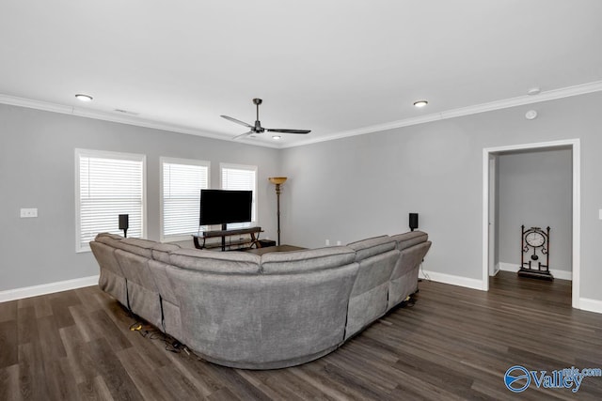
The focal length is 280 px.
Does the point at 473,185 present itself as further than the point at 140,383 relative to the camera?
Yes

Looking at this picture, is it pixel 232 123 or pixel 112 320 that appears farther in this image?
pixel 232 123

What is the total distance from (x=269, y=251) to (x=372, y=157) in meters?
2.71

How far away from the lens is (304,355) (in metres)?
2.36

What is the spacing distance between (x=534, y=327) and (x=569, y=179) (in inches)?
124

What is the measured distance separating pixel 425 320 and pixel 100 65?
4.48 metres

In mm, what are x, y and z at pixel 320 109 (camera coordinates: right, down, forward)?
(301, -1423, 4434)

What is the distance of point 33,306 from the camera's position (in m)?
3.70

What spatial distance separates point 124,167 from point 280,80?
3.33 meters

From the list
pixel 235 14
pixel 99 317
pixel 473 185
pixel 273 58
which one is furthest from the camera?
pixel 473 185

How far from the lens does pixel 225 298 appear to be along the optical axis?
7.03 ft

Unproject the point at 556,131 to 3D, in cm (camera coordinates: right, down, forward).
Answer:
(336, -92, 374)

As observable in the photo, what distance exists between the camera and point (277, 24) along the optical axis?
7.43 ft

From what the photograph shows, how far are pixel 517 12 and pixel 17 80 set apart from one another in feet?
16.6

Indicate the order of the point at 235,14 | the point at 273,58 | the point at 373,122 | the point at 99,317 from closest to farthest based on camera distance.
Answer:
1. the point at 235,14
2. the point at 273,58
3. the point at 99,317
4. the point at 373,122

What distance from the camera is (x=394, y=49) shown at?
2.65 m

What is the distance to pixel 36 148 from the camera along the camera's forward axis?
4.10 metres

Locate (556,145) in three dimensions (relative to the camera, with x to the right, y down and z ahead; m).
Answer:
(3.35, -0.73, 3.73)

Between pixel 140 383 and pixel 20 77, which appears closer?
pixel 140 383

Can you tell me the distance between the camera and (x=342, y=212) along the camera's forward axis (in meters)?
6.12

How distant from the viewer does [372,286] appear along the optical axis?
2.84 metres

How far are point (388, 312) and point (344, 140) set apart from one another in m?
3.69

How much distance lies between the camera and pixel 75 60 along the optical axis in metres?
2.84
